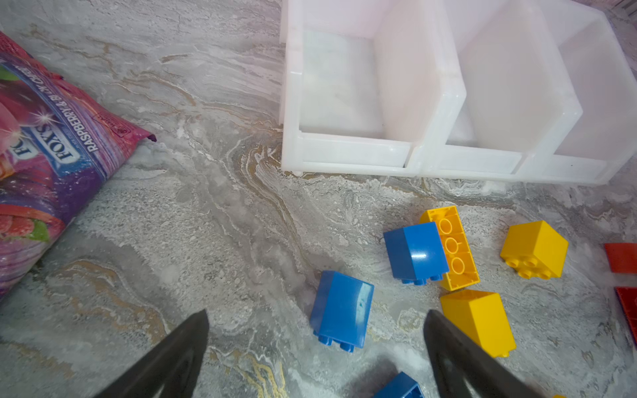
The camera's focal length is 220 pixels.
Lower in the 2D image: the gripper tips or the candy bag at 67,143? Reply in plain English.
The gripper tips are lower in the 2D image.
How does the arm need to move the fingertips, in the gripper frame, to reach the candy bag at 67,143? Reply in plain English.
In gripper coordinates, the offset from the fingertips to the candy bag at 67,143 is 6.2 inches left, 2.1 inches up and 3.1 inches forward.
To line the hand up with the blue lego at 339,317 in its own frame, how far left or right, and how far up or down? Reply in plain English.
The alignment correction needed for the blue lego at 339,317 in gripper coordinates is 0.6 inches right and 1.9 inches down.
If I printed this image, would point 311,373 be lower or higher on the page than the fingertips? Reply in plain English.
Point 311,373 is lower in the image.
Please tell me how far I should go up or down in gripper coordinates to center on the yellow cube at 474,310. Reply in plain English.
The up/down move of the end effector in its own frame that lines it up with the yellow cube at 474,310 is 2.5 inches down.
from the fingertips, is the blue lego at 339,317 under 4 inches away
yes
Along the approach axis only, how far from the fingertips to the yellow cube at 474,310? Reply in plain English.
Along the tool axis, the yellow cube at 474,310 sits beyond the tool tip by 2.1 inches.
